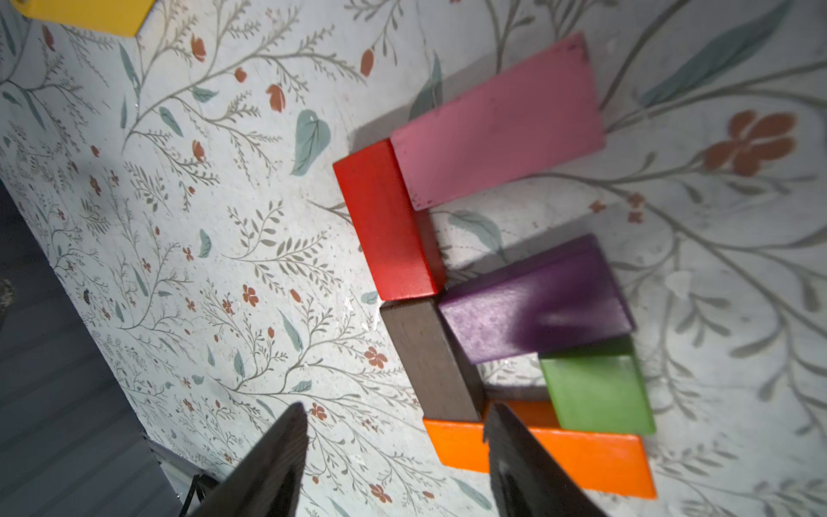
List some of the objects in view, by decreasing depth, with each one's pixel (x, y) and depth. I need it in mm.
brown block: [446, 386], 135 mm
red block: [399, 245], 120 mm
orange block: [618, 464], 110 mm
green block: [601, 387], 102 mm
purple block: [567, 295], 97 mm
pink block: [542, 113], 82 mm

